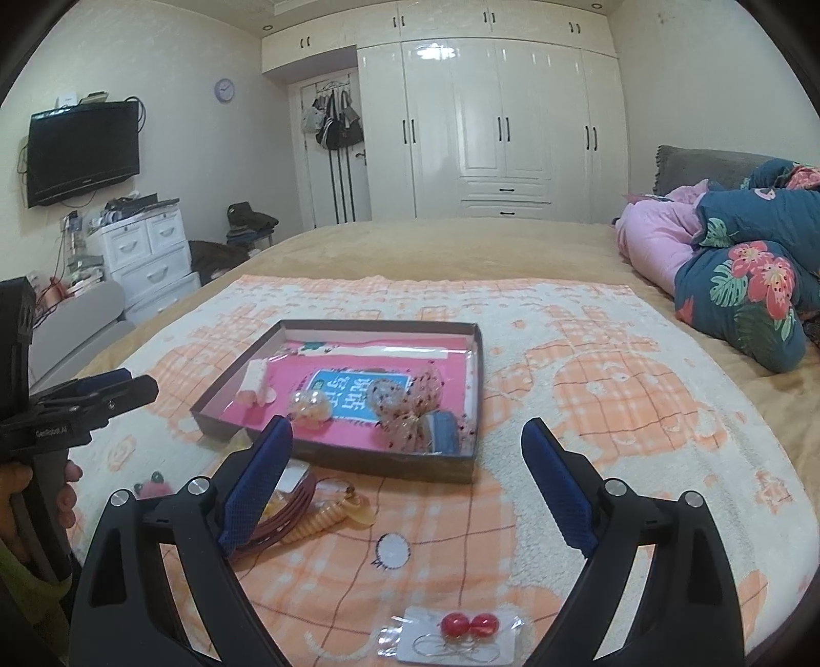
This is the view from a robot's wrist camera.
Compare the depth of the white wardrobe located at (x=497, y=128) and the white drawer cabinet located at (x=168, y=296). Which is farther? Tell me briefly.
The white wardrobe is the farther one.
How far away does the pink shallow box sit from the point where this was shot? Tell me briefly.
The depth is 17.4 inches.
